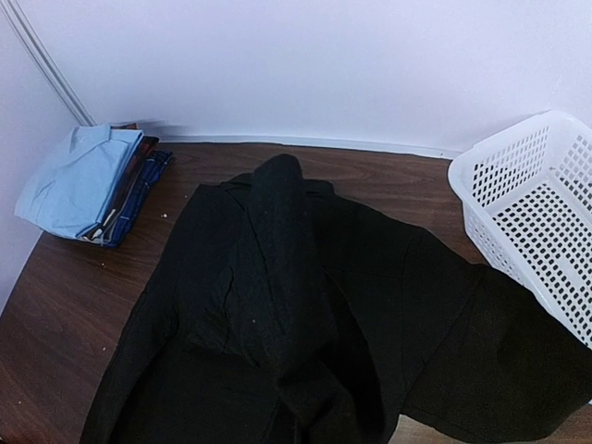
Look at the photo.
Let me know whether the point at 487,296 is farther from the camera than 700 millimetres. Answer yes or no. no
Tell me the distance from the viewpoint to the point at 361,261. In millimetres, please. about 371 millimetres
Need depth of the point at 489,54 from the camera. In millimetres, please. about 316 millimetres
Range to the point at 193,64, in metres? about 0.474 metres
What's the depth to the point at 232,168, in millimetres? about 521 millimetres
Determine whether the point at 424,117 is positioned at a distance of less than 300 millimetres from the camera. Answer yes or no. no
